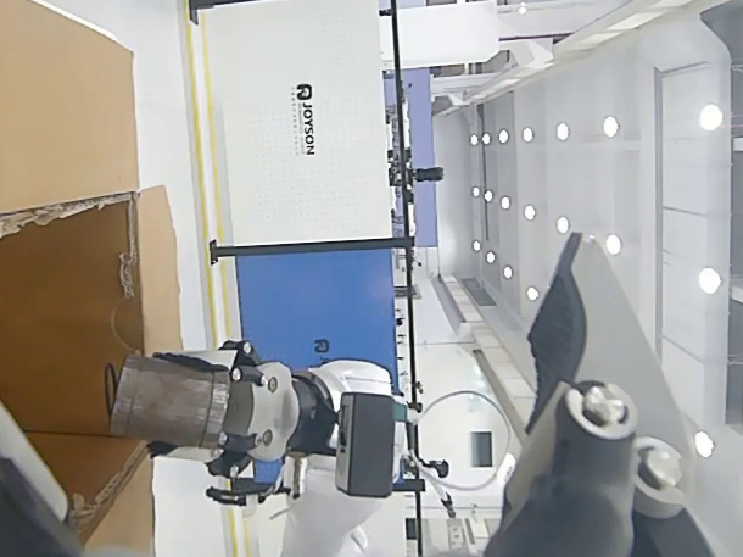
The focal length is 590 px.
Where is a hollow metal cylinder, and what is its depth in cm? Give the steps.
Location: (171, 402)
Endpoints: (116, 393), (227, 411)
Size in the image = √((227 − 116)² + (411 − 393)²) = 112 px
Actual size ≈ 7.1 cm
Distance from the camera = focal length × actual size ÷ size in the image = 590 × 7.1 ÷ 112 = 37.4 cm
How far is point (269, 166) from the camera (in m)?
3.250
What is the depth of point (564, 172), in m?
6.607
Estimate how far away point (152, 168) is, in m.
2.637
